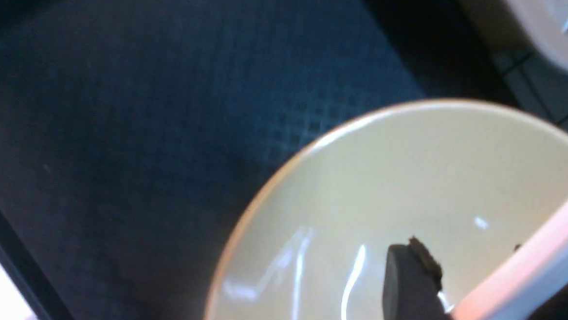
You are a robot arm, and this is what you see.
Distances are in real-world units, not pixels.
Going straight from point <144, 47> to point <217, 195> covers 9.9 cm.
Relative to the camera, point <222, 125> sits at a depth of 27.2 cm.
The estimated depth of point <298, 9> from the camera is 27.6 cm.
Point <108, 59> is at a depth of 26.9 cm.
